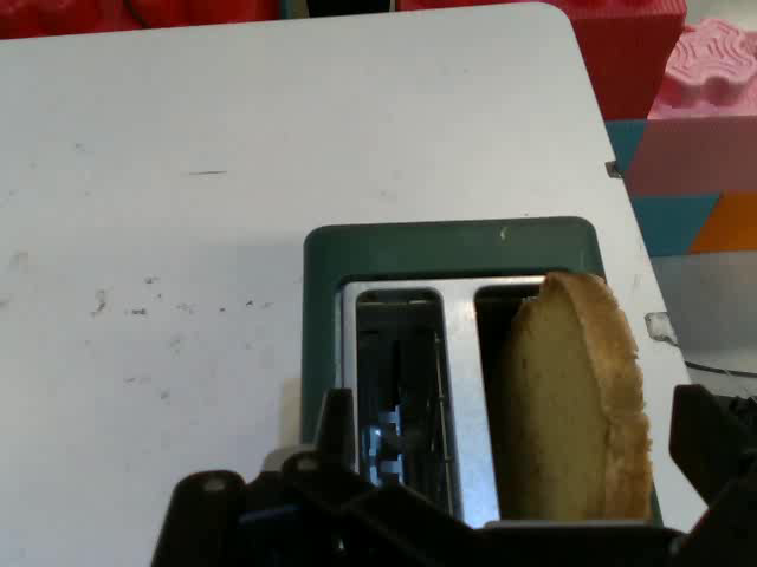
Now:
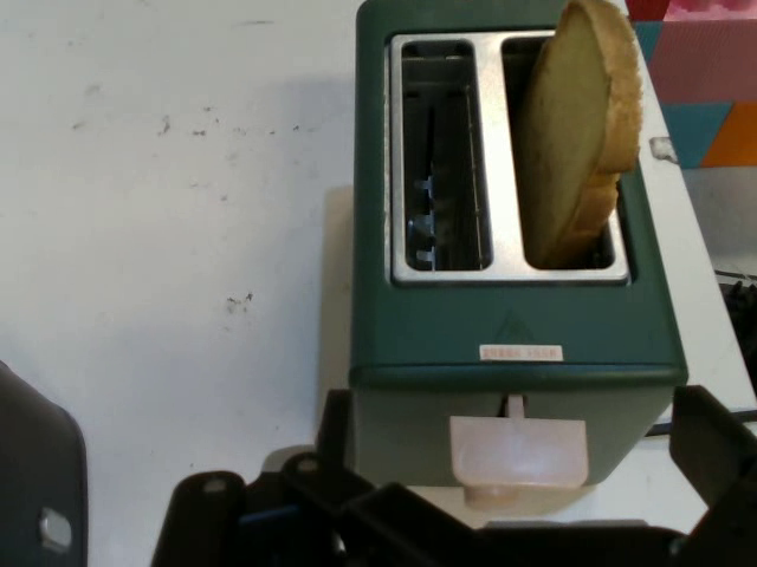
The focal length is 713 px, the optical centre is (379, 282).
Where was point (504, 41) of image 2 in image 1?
[478, 290]
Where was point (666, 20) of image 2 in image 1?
[650, 118]
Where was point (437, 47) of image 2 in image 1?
[397, 293]
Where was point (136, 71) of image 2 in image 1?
[70, 235]
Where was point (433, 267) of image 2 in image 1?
hidden
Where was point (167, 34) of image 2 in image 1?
[107, 189]
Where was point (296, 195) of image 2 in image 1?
[248, 389]
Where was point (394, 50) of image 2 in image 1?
[347, 297]
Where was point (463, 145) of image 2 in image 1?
[433, 394]
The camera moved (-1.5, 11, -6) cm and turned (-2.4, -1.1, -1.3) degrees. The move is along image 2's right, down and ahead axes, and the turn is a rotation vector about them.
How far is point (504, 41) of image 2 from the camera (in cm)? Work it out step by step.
In image 1: (478, 290)
Lens distortion: small
Corrected for the turn = (478, 290) rotated by (2.4, 1.1, 1.3) degrees = (492, 263)
Parallax in y = 263 − 41 = 222 px
Pixels from centre = 263 − 282 = -19 px
Depth = (focal length × move down − pixels from centre × move ahead) ÷ parallax = (713 × 11 − (-19) × (-6)) ÷ 222 = (7843 − 114) ÷ 222 = 7729 ÷ 222 = 34.8 cm
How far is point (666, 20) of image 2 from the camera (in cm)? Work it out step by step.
In image 1: (650, 118)
Lens distortion: small
Corrected for the turn = (650, 118) rotated by (2.4, 1.1, 1.3) degrees = (673, 91)
Parallax in y = 91 − 20 = 71 px
Pixels from centre = 91 − 282 = -191 px
Depth = (focal length × move down − pixels from centre × move ahead) ÷ parallax = (713 × 11 − (-191) × (-6)) ÷ 71 = (7843 − 1146) ÷ 71 = 6697 ÷ 71 = 94.3 cm
